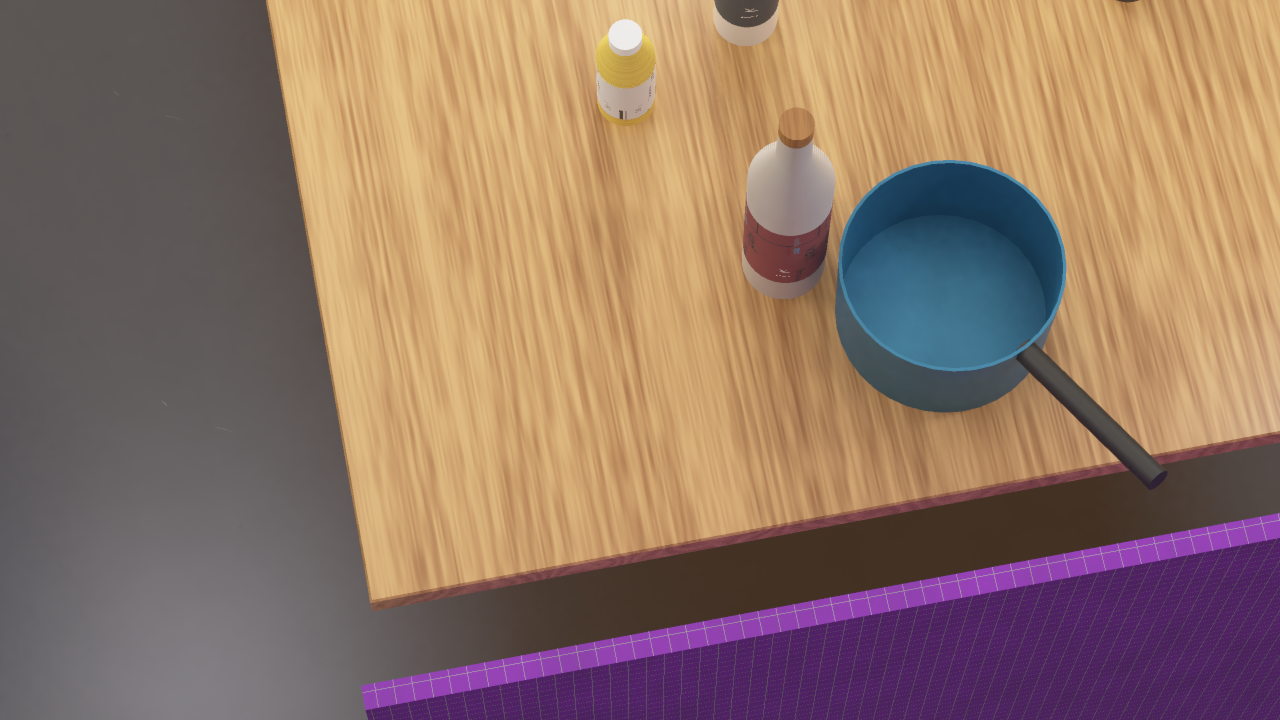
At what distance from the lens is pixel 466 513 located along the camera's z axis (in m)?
3.046

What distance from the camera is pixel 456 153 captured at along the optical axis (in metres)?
3.168

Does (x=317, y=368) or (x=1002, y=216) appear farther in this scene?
(x=317, y=368)

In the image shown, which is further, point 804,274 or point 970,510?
point 970,510

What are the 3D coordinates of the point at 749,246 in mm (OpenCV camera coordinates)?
(97, -101, 3051)

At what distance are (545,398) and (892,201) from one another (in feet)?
1.177

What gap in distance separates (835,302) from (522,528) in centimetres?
34.9

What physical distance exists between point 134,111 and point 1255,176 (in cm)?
134.7

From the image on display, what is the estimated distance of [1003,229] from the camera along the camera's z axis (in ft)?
10.248

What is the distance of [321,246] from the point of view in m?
3.136

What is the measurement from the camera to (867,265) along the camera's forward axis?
3.124 meters

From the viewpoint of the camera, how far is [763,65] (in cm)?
319.9

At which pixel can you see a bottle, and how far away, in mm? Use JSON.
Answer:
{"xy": [788, 211], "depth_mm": 2936}

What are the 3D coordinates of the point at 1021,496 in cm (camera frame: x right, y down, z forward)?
(41.3, 14.8, 370.9)

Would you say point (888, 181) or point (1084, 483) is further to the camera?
point (1084, 483)

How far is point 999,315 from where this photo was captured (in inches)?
122.31

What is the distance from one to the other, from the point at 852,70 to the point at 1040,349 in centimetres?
37.1

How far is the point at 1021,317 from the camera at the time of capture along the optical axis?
310.6 centimetres
